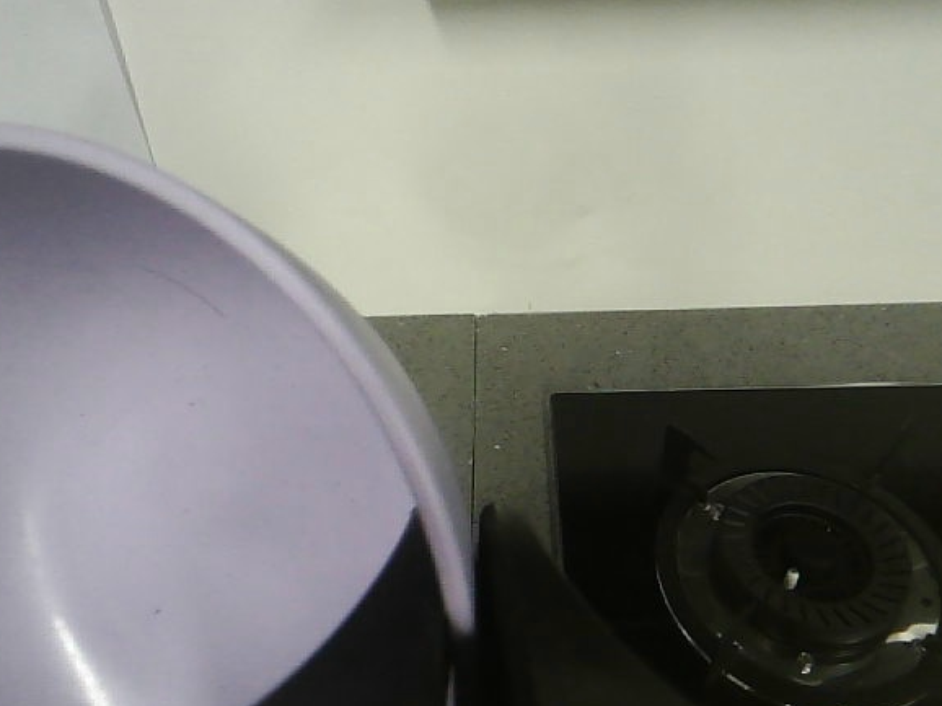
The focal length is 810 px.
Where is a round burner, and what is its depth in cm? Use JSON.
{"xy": [799, 579], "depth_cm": 46.4}
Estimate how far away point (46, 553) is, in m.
0.162
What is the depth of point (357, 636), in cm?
8.1
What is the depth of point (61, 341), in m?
0.151
